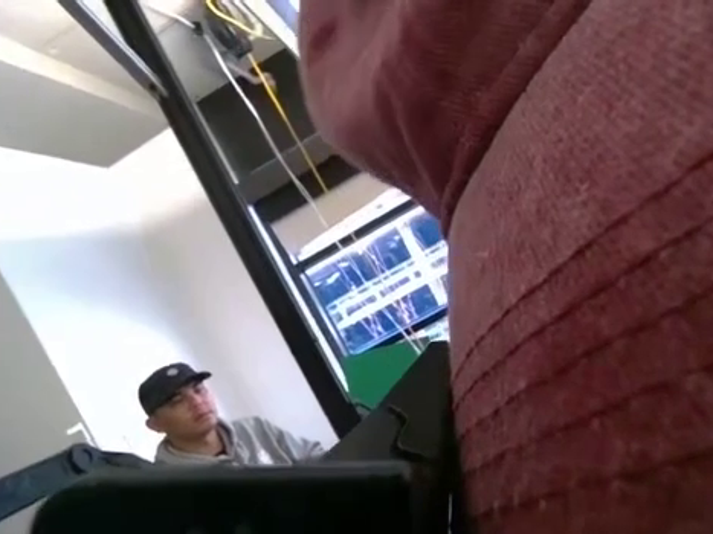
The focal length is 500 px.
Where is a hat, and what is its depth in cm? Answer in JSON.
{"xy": [174, 376], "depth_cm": 144.6}
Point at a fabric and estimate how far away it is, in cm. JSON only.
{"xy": [643, 147], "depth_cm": 5.8}
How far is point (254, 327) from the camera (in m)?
3.447
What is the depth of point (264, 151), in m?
3.656
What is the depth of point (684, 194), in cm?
5.2
